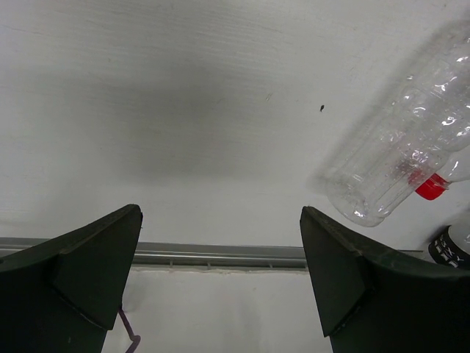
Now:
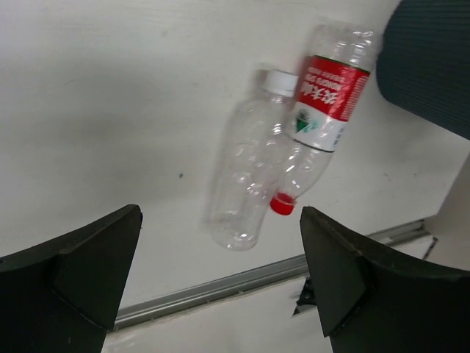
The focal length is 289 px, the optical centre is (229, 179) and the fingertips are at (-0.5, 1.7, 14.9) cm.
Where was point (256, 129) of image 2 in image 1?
[446, 72]
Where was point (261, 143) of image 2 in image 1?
[445, 94]
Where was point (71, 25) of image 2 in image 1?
out of view
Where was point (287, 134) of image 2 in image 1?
out of view
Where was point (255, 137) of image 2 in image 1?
[439, 83]
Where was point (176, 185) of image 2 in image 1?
[310, 120]
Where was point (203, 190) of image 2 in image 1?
[336, 137]
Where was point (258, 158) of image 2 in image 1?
[426, 114]
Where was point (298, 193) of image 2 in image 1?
[455, 177]
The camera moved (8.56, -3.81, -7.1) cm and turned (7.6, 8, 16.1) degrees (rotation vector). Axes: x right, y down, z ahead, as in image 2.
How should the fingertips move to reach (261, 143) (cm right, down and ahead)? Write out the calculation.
Same point in image 1: (445, 94)
Lens distortion: small
With the camera's turn undone = (445, 94) rotated by (-7.6, -8, -16.1) degrees = (359, 95)
Disparity in x = 359 - 261 = 98 px
Pixels from centre = 359 - 229 = 130 px
Depth = (focal length * move right - pixels from centre * move ahead) / disparity = (289 * 8.56 - 130 * (-7.1)) / 98 = (2473.84 - (-923)) / 98 = 3396.84 / 98 = 34.7 cm
Right of the camera = (x - centre x) * depth / focal length = (261 - 229) * 34.7 / 289 = 3.8 cm
Down from the camera = (y - centre y) * depth / focal length = (143 - 179) * 34.7 / 289 = -4.3 cm
Offset = (right, down, depth) - fingertips = (3.8, -4.3, 34.7) - (-0.5, 1.7, 14.9) = (4.3, -6.0, 19.8) cm
Between the fingers? no
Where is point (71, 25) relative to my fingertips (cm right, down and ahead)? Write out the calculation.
Same point in image 1: out of view, so can't triangulate
Depth ≈ 22.5 cm
Right of the camera ≈ -12.5 cm
Down from the camera ≈ -12.1 cm
Offset = (right, down, depth) - fingertips = (-12.5, -12.1, 22.5) - (-0.5, 1.7, 14.9) = (-12.0, -13.8, 7.6) cm
Between the fingers? no
